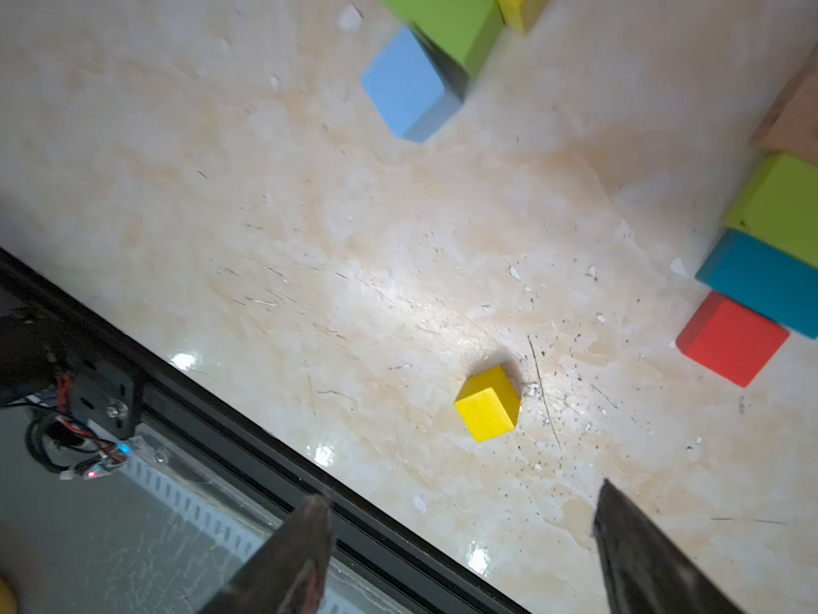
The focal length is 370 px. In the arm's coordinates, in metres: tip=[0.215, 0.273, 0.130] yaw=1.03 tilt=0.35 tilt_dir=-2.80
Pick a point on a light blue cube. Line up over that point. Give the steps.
Light blue cube: at (415, 96)
Going straight down, the gripper lands at: (522, 347)
Gap right in the image ≈ -0.048 m
Gap up in the image ≈ 0.116 m
Image right, in the arm's axes = (cos(yaw), sin(yaw)) = (cos(1.03), sin(1.03)) = (0.515, 0.857)
Image up, in the arm's axes = (-sin(yaw), cos(yaw)) = (-0.857, 0.515)
Move = gap right × image right + gap up × image up = -0.048 × (0.515, 0.857) + 0.116 × (-0.857, 0.515) = (-0.124, 0.019) m
Goal = tip + move = (0.215, 0.273) + (-0.124, 0.019) = (0.091, 0.292) m
Length of the move = √((-0.124)² + 0.019²) = 0.125 m
Already lined up (within 0.02 m)? 0.125 ≥ 0.02, so no
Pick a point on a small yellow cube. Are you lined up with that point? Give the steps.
Small yellow cube: at (487, 402)
Going straight down, the gripper lands at: (522, 347)
Gap right in the image ≈ -0.014 m
Gap up in the image ≈ -0.023 m
Image right, in the arm's axes = (cos(yaw), sin(yaw)) = (cos(1.03), sin(1.03)) = (0.515, 0.857)
Image up, in the arm's axes = (-sin(yaw), cos(yaw)) = (-0.857, 0.515)
Move = gap right × image right + gap up × image up = -0.014 × (0.515, 0.857) + (-0.023) × (-0.857, 0.515) = (0.013, -0.024) m
Goal = tip + move = (0.215, 0.273) + (0.013, -0.024) = (0.228, 0.249) m
Length of the move = √(0.013² + (-0.024)²) = 0.027 m
Lined up (within 0.02 m)? 0.027 ≥ 0.02, so no
